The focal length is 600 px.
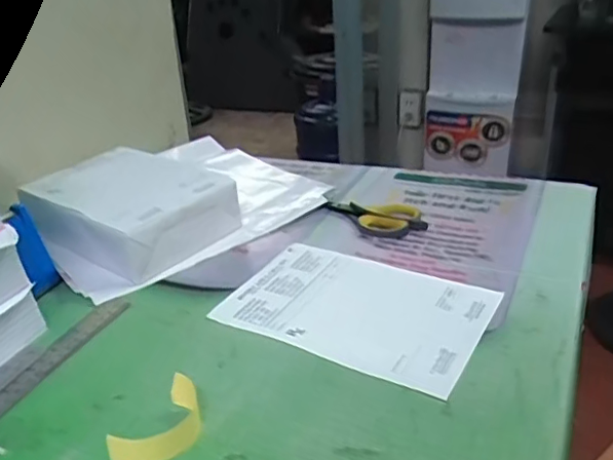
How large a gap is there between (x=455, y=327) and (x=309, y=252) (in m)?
0.172

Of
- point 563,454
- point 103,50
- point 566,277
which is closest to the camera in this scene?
point 563,454

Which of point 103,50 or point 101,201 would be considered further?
point 103,50

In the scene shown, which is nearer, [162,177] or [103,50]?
[162,177]

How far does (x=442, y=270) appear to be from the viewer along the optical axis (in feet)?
1.765

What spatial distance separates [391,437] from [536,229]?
0.950 ft

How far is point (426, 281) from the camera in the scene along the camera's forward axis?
0.527 meters

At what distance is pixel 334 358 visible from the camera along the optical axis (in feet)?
1.468

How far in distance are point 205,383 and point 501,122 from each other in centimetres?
149.6

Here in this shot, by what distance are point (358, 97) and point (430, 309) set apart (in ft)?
4.689

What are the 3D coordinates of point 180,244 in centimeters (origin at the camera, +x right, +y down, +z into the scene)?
(-12.0, 1.4, 56.8)

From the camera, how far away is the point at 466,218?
0.620m

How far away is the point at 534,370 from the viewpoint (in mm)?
421

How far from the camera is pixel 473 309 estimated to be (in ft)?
1.583

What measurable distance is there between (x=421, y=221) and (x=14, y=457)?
40.3 cm

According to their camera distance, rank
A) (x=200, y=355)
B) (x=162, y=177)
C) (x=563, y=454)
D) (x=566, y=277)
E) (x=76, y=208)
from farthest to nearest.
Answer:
(x=162, y=177) > (x=76, y=208) > (x=566, y=277) > (x=200, y=355) > (x=563, y=454)

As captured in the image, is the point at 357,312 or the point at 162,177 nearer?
the point at 357,312

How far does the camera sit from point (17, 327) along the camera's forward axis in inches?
18.93

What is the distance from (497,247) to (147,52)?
0.590 meters

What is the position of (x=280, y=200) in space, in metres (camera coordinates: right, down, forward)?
(-0.029, -0.033, 0.675)

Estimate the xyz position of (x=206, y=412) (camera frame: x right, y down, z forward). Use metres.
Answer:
(-0.068, 0.124, 0.406)

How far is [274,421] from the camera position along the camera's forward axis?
1.306ft

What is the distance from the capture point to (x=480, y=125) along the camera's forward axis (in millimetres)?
1708
